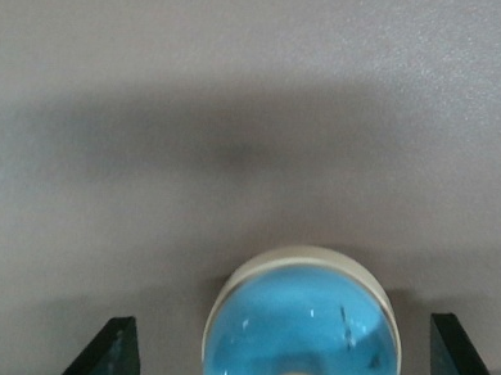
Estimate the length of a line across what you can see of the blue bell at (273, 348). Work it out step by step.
Real size ≈ 5.5 cm
Edge pixels: (202, 348), (400, 348)
Size in the image = 400 − 202 = 198 px
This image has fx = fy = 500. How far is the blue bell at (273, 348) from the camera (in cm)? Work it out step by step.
Distance from the camera = focal length × real size / size in the image = 500 × 5.5 / 198 = 13.9 cm
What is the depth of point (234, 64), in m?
0.161
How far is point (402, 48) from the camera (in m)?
0.159
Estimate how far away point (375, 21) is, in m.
0.159
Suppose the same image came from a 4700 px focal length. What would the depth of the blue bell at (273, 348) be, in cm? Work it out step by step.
Distance from the camera = focal length × real size / size in the image = 4700 × 5.5 / 198 = 130.6 cm
